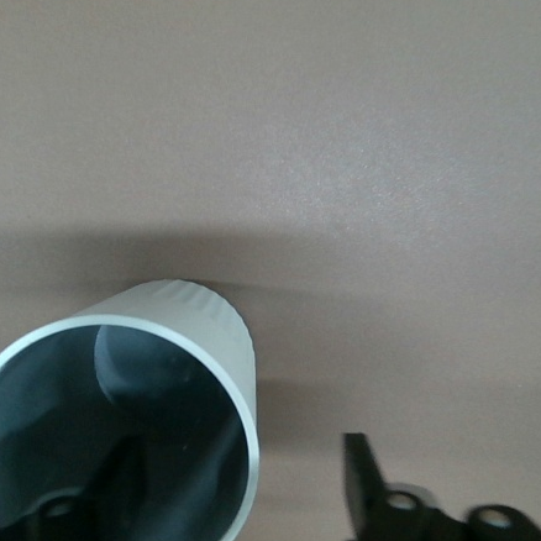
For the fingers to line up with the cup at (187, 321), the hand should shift 0.018 m left.
